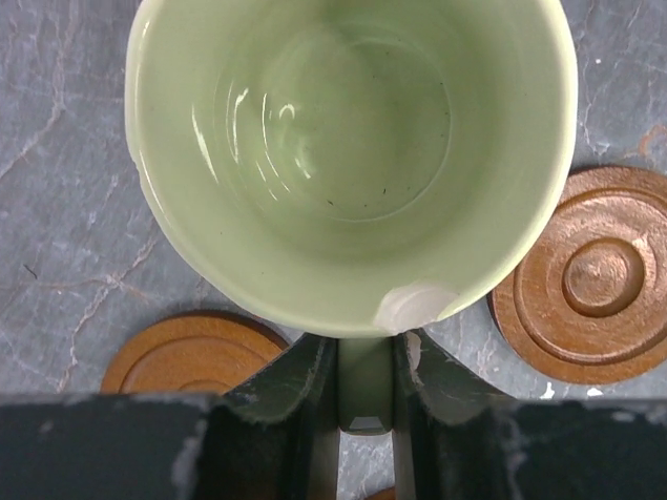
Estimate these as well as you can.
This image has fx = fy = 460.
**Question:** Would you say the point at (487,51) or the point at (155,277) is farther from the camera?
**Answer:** point at (155,277)

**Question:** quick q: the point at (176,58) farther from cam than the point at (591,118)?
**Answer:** No.

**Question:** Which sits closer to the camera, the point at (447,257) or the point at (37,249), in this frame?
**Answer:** point at (447,257)

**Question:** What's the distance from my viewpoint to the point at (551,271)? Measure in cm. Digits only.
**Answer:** 21.0

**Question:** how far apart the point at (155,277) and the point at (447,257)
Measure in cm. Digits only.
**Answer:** 17.2

